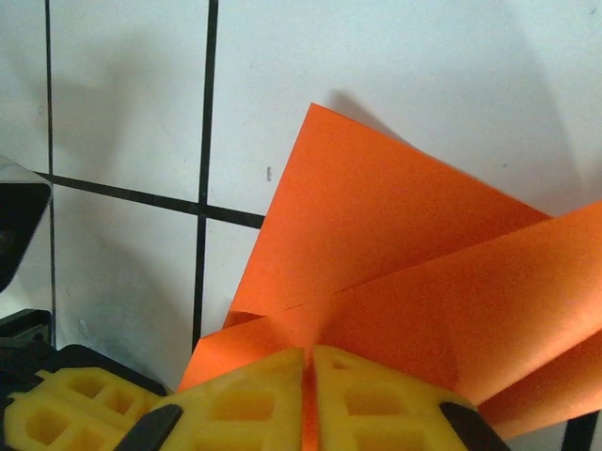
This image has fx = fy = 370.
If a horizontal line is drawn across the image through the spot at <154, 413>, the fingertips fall above it.
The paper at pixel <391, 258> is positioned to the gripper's right.
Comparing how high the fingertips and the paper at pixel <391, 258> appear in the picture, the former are lower.
